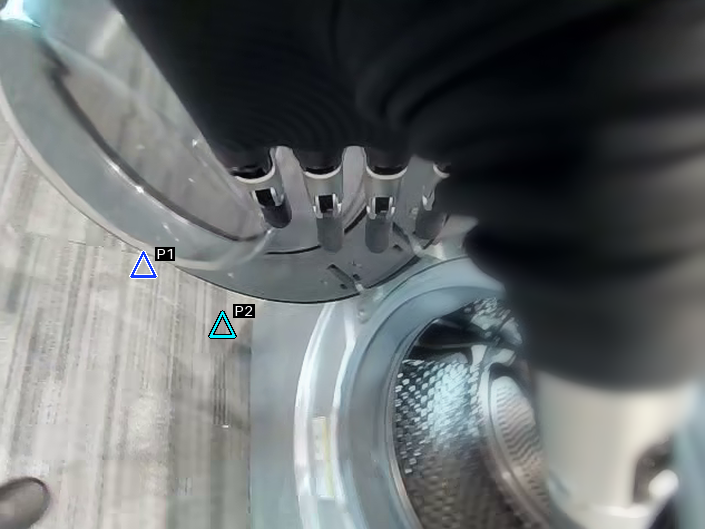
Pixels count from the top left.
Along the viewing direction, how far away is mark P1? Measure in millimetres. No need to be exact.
575 millimetres
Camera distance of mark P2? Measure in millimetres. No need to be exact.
609 millimetres
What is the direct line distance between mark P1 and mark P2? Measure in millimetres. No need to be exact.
157 millimetres
